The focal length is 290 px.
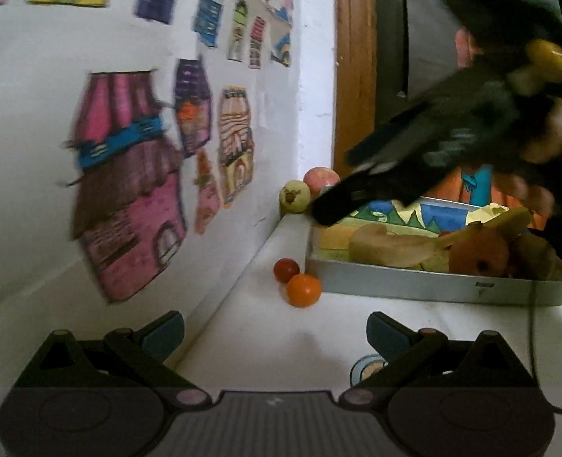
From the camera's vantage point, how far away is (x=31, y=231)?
0.076 metres

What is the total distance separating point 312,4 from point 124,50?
0.512 m

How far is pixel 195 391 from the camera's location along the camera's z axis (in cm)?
5.9

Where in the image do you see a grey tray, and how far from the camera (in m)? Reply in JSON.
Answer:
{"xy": [438, 283], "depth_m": 0.239}

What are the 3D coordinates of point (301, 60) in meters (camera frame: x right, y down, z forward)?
(0.041, -0.326, 0.485)

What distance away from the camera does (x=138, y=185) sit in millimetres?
131

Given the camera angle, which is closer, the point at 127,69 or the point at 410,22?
the point at 127,69

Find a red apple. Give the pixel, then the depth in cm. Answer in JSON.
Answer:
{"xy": [479, 253], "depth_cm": 23.3}

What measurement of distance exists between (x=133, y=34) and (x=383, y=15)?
75.2cm

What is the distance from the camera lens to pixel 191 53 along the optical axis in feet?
0.490

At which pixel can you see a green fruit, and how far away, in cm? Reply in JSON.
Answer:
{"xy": [295, 195], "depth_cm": 43.3}

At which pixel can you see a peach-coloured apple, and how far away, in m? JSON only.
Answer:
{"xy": [320, 177], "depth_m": 0.494}

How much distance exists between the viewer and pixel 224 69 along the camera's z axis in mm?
206

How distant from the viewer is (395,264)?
0.241m

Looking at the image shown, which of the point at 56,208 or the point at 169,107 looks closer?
the point at 56,208

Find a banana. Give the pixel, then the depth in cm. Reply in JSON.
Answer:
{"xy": [392, 244], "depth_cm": 24.2}

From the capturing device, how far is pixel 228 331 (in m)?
0.217

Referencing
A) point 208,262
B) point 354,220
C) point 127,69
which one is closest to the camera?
point 127,69

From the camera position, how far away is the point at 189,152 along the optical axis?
0.171 meters

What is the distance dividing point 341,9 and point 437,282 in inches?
20.06

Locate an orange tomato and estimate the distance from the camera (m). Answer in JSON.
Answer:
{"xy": [304, 290], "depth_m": 0.244}

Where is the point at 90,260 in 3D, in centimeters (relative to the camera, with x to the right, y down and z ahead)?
(-8.4, 1.3, 10.6)

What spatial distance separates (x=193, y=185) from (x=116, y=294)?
8.7 cm
